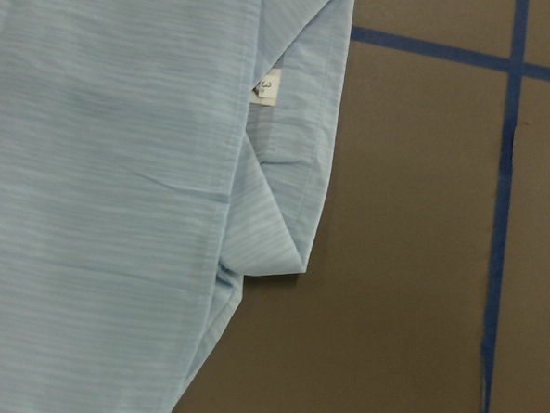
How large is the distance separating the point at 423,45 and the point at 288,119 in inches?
4.20

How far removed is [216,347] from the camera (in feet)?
0.826

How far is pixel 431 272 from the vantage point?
271 millimetres

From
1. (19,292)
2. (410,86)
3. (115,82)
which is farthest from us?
(410,86)

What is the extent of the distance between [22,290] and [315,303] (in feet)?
0.554

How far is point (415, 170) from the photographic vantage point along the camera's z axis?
10.93 inches

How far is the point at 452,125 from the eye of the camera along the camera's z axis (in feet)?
0.932

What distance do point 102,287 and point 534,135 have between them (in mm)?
293

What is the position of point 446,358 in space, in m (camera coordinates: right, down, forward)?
(0.106, 0.094, 0.265)

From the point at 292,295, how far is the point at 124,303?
9.8 cm

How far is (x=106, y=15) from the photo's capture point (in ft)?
0.865

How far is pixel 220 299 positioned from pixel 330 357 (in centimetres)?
7.5

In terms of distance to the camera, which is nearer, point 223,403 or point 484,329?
point 223,403

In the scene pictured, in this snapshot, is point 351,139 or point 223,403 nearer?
point 223,403

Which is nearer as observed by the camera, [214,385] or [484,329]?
[214,385]

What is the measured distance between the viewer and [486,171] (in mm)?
283

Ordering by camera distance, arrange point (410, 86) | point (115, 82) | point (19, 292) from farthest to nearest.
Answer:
1. point (410, 86)
2. point (115, 82)
3. point (19, 292)

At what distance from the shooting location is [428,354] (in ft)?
0.867

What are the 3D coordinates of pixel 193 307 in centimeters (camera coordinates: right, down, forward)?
(-4.7, 5.9, 24.8)

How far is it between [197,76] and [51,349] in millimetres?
180

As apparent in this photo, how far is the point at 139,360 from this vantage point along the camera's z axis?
0.244 metres

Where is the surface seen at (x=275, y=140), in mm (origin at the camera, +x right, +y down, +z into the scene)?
(0, -41, 266)

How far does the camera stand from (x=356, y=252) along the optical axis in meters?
0.267
